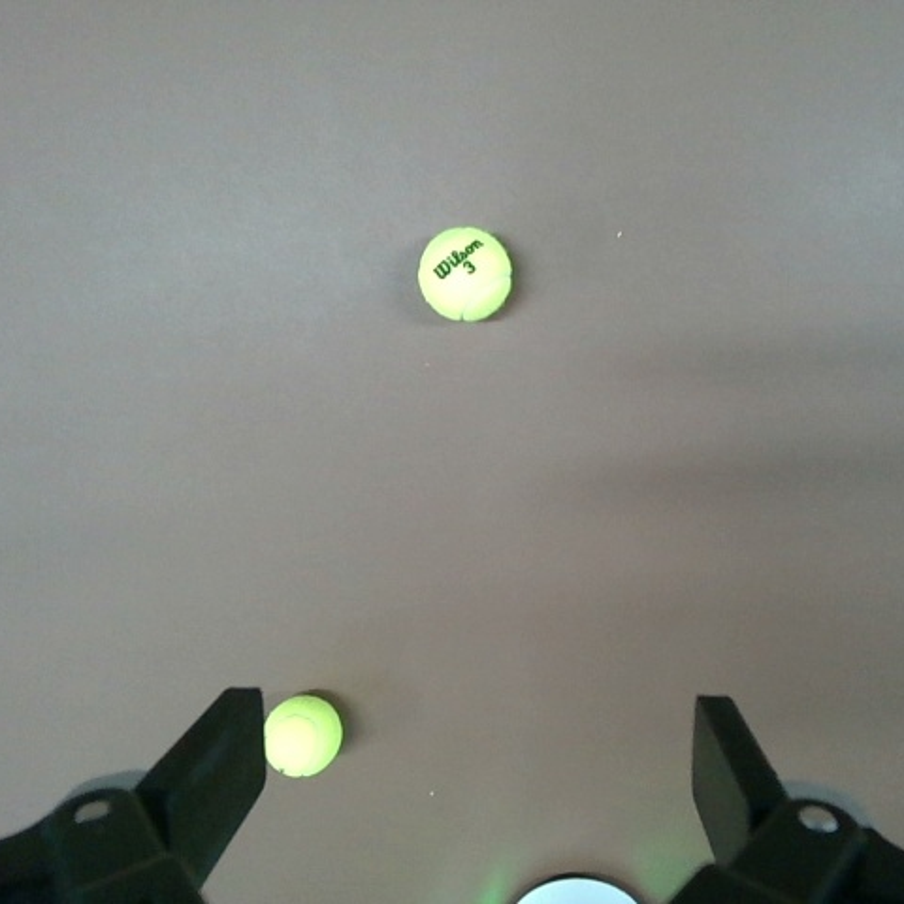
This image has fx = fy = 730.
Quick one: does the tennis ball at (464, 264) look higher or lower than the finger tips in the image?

Higher.

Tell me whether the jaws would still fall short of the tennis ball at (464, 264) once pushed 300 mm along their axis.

Yes.

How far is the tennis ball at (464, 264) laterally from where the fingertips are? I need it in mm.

34 mm left.

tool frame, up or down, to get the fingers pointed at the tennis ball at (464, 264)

Up.

